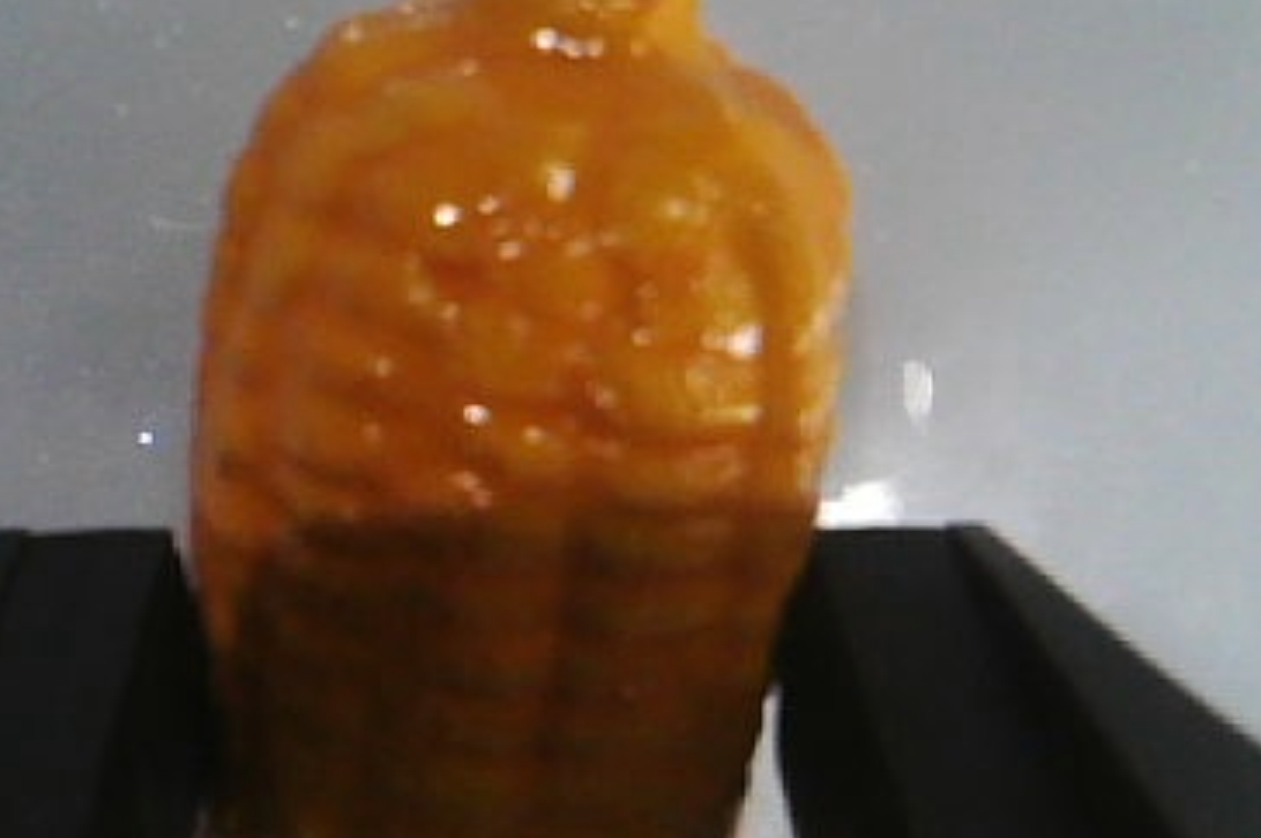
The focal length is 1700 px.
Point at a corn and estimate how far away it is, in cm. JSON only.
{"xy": [528, 275], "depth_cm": 9.5}
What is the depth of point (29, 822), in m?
0.08
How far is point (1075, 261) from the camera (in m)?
0.14
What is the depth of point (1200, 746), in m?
0.09
